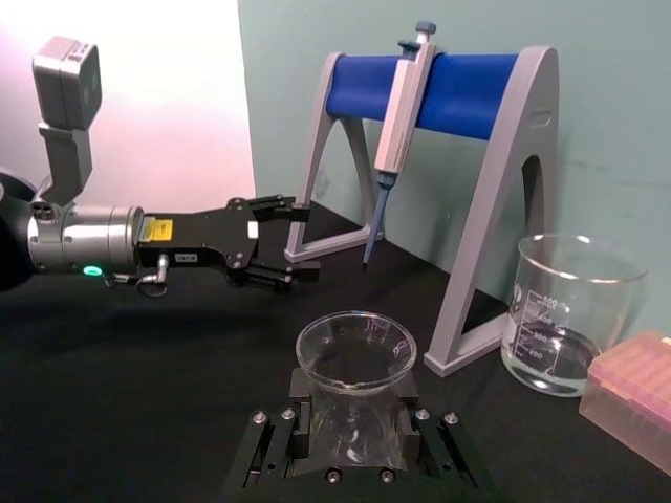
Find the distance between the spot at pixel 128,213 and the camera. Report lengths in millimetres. ~330 millimetres.
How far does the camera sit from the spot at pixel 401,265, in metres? ~0.578 metres.
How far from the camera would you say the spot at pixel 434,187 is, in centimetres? ~55.0 centimetres.
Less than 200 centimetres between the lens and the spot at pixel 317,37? Yes.
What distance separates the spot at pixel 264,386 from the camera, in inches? ~14.3 inches.
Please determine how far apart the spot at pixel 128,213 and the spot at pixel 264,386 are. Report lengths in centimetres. ~18.5 centimetres.
